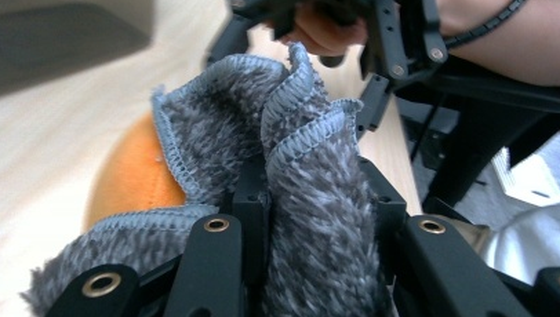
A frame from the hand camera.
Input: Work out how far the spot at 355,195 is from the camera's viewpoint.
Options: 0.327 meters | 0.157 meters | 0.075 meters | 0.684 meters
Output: 0.075 meters
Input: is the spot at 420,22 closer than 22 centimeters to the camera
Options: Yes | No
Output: Yes
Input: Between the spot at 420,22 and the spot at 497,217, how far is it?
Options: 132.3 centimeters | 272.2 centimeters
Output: 132.3 centimeters
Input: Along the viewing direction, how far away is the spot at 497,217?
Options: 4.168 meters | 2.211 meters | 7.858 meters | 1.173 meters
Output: 1.173 meters
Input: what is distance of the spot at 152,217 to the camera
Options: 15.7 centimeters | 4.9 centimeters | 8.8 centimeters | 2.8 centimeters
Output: 8.8 centimeters
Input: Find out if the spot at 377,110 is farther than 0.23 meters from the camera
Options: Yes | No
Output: No
